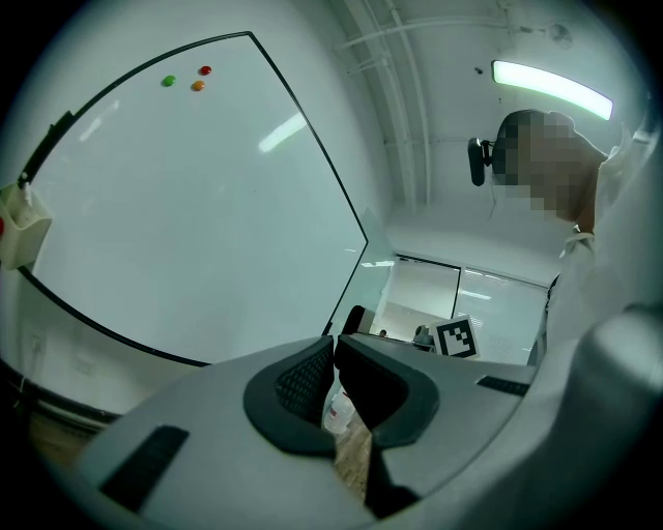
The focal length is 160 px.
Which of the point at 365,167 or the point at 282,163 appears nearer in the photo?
the point at 282,163

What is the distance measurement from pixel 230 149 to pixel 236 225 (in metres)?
0.209

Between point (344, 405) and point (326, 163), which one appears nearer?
point (326, 163)

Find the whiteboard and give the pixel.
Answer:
(185, 208)

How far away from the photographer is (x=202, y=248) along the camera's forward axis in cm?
32.6

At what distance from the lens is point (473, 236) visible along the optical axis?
6.123 feet

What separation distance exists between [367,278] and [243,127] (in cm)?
155.5

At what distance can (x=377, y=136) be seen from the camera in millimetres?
1708

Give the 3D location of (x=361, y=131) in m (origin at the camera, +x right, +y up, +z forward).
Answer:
(0.285, 1.421, 1.394)

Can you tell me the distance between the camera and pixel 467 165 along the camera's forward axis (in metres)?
1.593

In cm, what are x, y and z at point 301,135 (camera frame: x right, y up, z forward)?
(-12.0, 47.1, 47.5)

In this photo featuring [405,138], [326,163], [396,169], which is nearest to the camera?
[326,163]

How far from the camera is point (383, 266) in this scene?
1992mm

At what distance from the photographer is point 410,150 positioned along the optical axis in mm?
1596

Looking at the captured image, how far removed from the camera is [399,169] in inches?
85.60

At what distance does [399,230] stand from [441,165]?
1.206 metres

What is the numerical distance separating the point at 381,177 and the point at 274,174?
2087mm

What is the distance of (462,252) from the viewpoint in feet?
6.108
